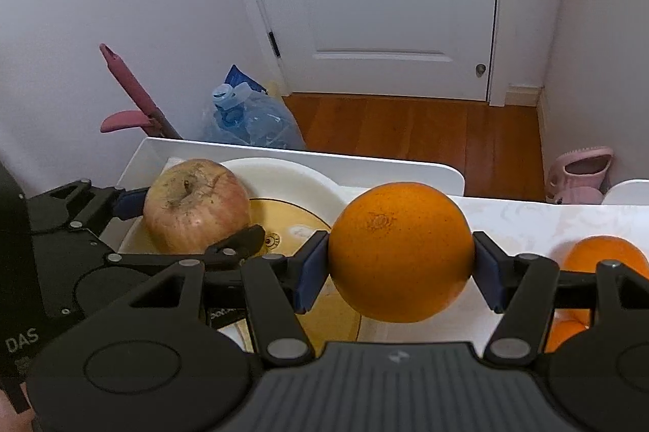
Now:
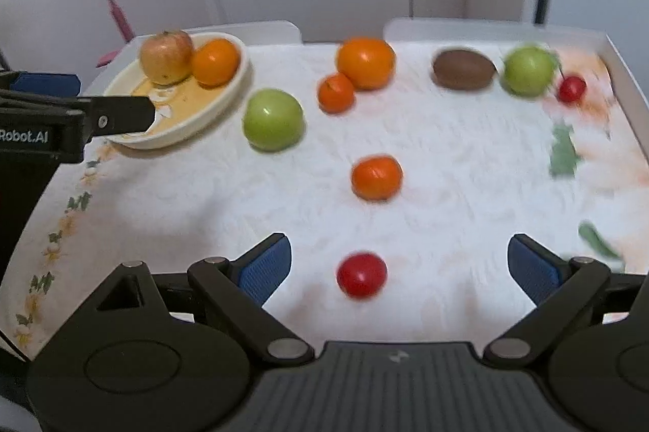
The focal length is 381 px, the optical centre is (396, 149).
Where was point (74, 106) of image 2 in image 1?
on the gripper
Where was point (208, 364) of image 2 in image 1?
on the gripper
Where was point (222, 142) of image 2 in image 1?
out of view
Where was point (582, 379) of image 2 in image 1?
on the gripper
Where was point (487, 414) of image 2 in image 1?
on the gripper
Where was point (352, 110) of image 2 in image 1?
hidden
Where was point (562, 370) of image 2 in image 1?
on the gripper
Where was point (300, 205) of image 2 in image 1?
out of view
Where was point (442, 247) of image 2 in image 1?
out of view
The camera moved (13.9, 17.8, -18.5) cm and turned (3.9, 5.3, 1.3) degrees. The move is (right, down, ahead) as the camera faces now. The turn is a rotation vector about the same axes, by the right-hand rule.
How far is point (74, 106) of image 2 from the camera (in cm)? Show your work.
In image 1: it moves with the camera, so can't triangulate
Estimated depth ≈ 11.3 cm
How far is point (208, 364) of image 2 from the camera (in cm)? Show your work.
In image 1: it moves with the camera, so can't triangulate
Estimated depth ≈ 4.8 cm
